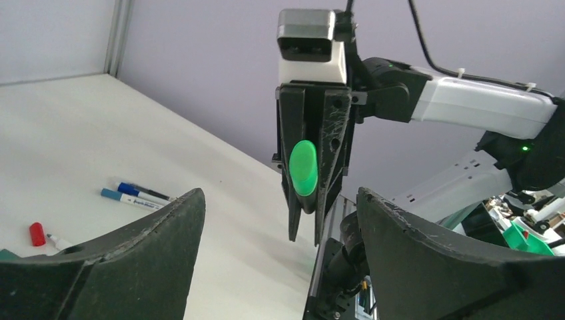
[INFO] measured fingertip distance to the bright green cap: 1.4 in
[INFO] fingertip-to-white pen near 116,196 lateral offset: 10.5 in left
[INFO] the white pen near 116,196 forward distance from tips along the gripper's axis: 6.6 in
